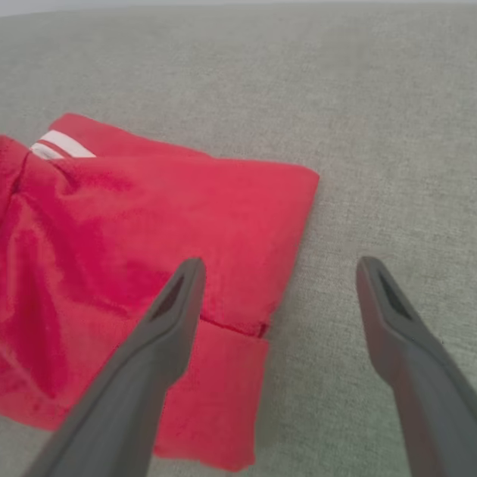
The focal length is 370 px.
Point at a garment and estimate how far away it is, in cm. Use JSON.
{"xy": [25, 244], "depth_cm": 16.8}
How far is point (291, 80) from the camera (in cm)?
26.7
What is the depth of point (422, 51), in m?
0.266
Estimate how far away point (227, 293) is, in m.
0.148
